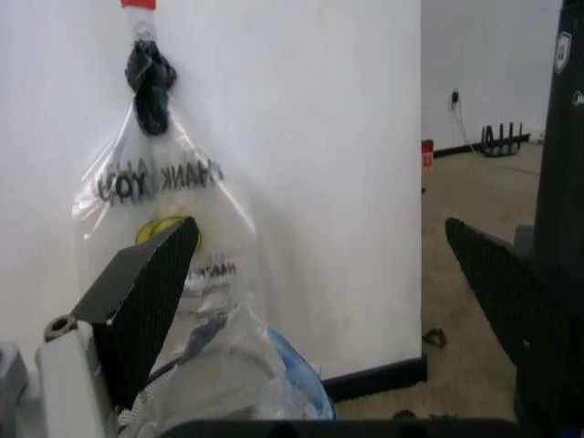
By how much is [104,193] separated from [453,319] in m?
0.943

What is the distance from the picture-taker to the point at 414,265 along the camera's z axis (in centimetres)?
66.0

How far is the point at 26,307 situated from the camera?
0.587m

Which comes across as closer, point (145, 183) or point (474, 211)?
point (145, 183)

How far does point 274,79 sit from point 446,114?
8.694 feet

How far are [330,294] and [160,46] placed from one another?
492 mm

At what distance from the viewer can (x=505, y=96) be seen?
270.0 cm

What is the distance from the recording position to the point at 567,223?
0.478 metres

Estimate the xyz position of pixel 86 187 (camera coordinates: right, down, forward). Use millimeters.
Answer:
(-360, -47, 521)

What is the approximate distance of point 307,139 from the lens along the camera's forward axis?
0.580 m

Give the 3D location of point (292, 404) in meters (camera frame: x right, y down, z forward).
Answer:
(0.004, 0.168, 0.363)

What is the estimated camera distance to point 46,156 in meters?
0.537

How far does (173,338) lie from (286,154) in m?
0.339

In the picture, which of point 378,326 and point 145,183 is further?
point 378,326

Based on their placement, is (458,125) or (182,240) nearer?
(182,240)

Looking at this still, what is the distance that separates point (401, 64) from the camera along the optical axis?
571 millimetres

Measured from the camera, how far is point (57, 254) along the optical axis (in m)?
0.573

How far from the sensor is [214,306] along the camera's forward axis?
0.551 metres

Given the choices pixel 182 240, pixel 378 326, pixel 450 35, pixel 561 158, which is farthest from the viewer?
pixel 450 35

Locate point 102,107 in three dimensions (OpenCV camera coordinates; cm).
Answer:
(-33.7, -15.6, 53.0)

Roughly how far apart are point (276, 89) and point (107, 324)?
52.8 centimetres

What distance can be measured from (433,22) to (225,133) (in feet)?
8.936

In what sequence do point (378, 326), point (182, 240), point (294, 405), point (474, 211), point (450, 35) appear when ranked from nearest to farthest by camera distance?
point (182, 240) → point (294, 405) → point (378, 326) → point (474, 211) → point (450, 35)
